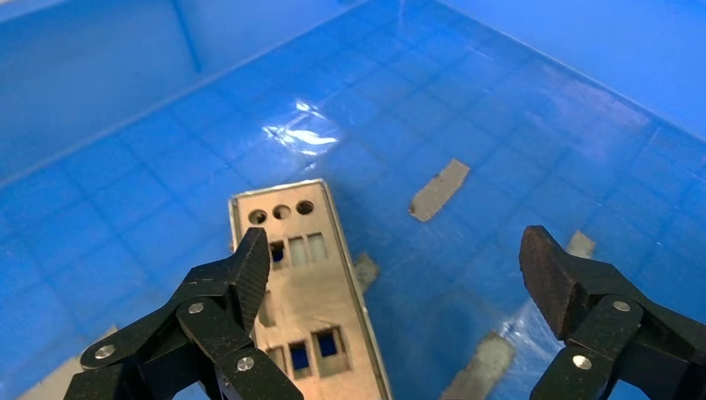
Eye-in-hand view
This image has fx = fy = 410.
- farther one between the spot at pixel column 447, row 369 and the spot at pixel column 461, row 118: The spot at pixel column 461, row 118.
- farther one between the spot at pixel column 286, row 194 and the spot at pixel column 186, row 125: The spot at pixel column 186, row 125.
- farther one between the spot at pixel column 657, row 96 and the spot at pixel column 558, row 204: The spot at pixel column 657, row 96.
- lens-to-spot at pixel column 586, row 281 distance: 11.6 cm.
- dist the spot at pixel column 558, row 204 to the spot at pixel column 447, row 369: 10.8 cm.
